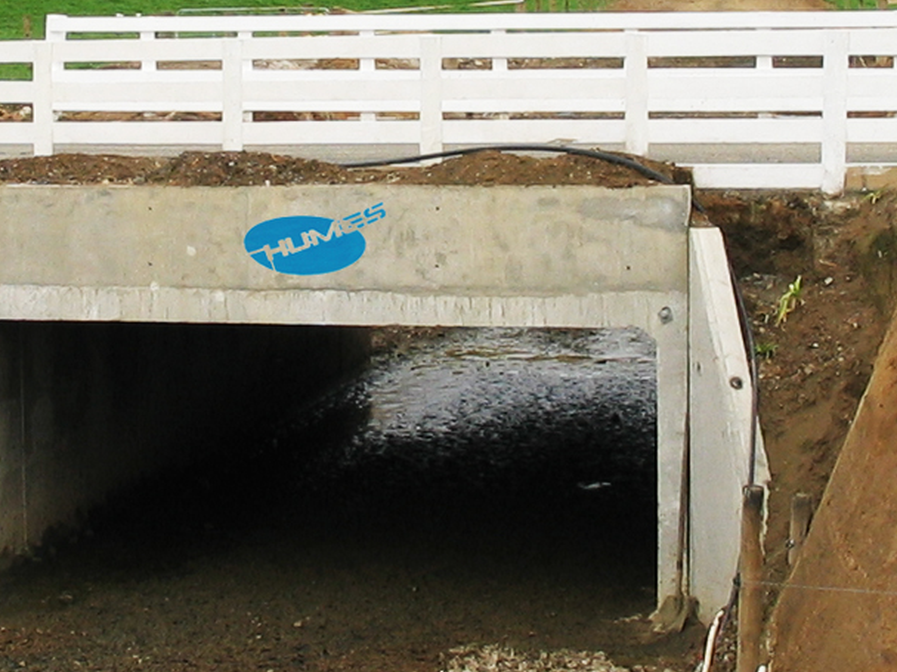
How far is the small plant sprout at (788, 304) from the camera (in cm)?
1144.5
